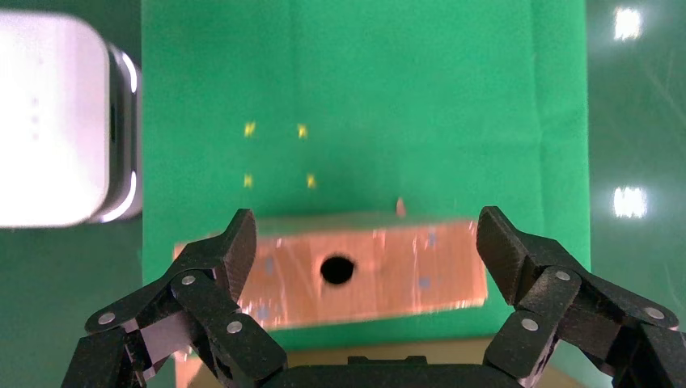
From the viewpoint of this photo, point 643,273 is 426 mm away.
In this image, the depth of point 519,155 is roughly 397 mm.
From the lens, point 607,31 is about 422 mm away.
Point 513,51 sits 399 mm from the camera.
